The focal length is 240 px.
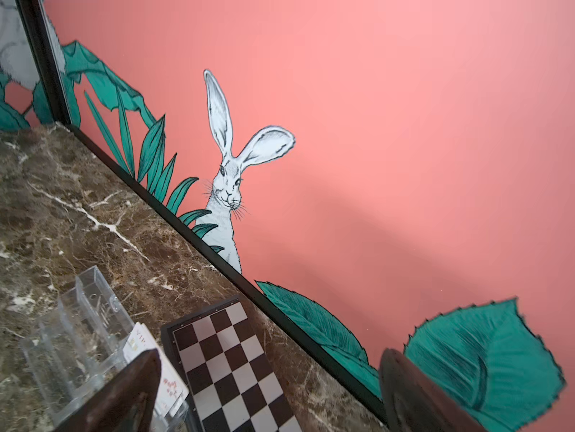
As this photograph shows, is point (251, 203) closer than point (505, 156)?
No

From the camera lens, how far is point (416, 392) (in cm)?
7.2

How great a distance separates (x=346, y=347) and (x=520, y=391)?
0.212 m

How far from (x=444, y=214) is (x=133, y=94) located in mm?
528

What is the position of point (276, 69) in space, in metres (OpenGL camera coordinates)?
(-0.015, 0.163, -0.295)

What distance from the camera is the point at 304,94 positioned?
0.954 ft

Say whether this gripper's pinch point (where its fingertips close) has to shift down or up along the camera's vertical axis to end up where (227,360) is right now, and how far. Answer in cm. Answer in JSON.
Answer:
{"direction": "down", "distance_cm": 13.6}

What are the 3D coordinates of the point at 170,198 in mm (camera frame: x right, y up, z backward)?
(-261, 36, -514)

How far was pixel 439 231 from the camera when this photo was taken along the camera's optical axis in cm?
27.9

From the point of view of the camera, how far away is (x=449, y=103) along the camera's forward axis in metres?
0.233

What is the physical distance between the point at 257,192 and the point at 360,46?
0.218 m

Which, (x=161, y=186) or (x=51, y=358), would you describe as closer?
(x=51, y=358)

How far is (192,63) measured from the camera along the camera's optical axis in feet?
1.142

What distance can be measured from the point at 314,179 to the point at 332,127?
0.213 feet

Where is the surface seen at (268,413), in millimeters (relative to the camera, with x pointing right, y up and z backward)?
(-25, -240, -307)

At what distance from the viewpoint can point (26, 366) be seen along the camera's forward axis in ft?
0.889

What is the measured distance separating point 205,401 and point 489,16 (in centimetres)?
45.0

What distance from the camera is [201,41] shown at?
12.90 inches

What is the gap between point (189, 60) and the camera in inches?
13.74

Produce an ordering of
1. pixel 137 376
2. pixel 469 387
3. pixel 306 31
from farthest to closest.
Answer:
pixel 469 387, pixel 306 31, pixel 137 376

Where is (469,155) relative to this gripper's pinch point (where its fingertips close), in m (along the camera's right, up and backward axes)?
(0.176, 0.105, -0.148)

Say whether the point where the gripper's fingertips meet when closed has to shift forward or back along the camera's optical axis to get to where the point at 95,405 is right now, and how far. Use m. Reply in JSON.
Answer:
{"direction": "back", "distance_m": 0.033}

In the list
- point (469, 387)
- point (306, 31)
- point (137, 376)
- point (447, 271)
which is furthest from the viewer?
point (469, 387)

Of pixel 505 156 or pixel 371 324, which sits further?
pixel 371 324

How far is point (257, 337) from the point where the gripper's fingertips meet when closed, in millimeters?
301

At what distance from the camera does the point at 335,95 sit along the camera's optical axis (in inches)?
10.80

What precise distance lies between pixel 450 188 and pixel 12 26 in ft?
2.698
